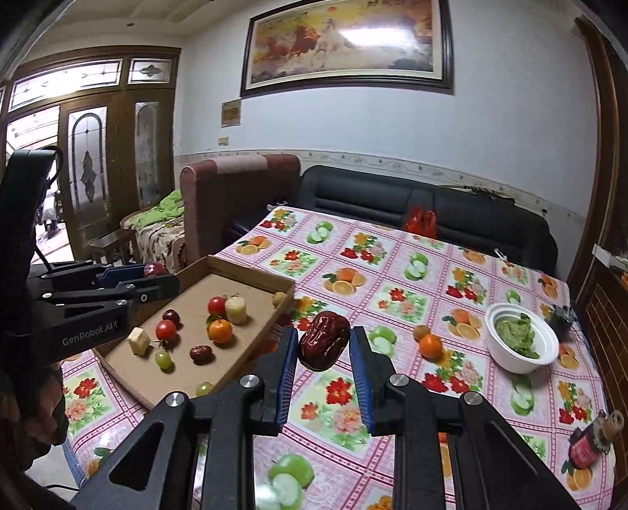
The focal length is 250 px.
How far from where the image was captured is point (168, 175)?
2927 mm

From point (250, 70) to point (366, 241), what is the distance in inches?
93.51

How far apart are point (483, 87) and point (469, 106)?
0.198 meters

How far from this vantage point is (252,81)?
195.9cm

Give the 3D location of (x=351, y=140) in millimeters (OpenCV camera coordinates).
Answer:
(277, -874, 1747)

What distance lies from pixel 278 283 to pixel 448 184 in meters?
1.529

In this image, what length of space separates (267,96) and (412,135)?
4.446 ft

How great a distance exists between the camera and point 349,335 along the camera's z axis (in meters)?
0.114

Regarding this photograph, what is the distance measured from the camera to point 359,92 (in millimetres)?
1566

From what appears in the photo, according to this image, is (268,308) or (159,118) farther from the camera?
(159,118)

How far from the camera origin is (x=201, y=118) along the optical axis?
2.480 metres

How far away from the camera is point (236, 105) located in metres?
2.168

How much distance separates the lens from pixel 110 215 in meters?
2.284

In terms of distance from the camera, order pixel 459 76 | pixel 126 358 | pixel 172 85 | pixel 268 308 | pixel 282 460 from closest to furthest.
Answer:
pixel 282 460, pixel 126 358, pixel 268 308, pixel 459 76, pixel 172 85

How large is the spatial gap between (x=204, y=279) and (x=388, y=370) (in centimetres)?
44.9

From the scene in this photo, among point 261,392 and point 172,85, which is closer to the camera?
point 261,392

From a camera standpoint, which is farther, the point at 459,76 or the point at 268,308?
the point at 459,76

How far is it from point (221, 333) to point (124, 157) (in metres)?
3.180

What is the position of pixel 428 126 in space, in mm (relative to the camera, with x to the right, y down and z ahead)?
(767, -890, 1419)

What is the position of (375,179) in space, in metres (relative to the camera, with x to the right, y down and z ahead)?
(0.411, -0.514, 1.593)

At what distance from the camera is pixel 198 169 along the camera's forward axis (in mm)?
1247

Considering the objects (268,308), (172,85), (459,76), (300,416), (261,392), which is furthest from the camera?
(172,85)

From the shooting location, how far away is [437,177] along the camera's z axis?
151.1 centimetres
